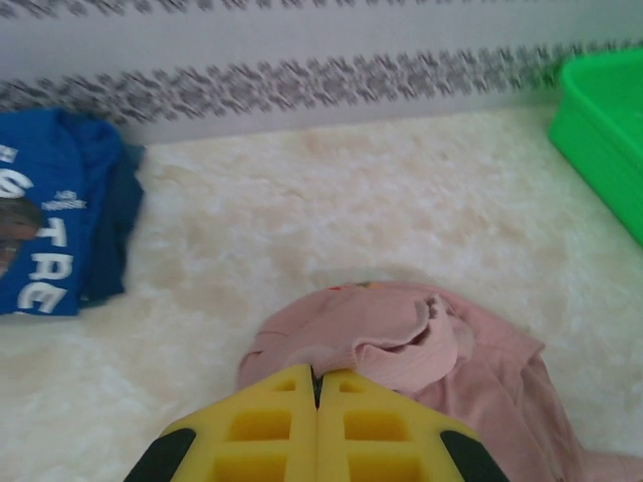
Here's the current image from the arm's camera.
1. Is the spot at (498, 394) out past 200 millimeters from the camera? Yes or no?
Yes
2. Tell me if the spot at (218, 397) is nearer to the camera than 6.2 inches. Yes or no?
No
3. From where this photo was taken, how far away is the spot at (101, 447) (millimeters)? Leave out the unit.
333
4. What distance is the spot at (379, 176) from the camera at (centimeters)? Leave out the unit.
52.6
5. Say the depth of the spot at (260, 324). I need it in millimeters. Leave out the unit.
403
